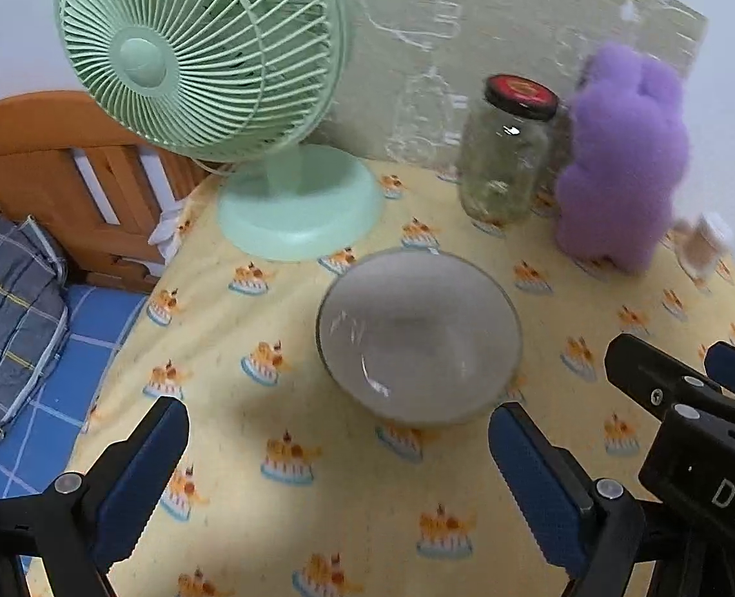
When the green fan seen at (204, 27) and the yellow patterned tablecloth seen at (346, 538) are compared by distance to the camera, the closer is the green fan.
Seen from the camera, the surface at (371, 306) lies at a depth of 27 centimeters.
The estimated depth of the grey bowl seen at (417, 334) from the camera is 27 centimeters.
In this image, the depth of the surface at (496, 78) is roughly 31 centimeters.
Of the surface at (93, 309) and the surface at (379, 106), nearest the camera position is the surface at (379, 106).
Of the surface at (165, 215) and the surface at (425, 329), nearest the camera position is the surface at (425, 329).
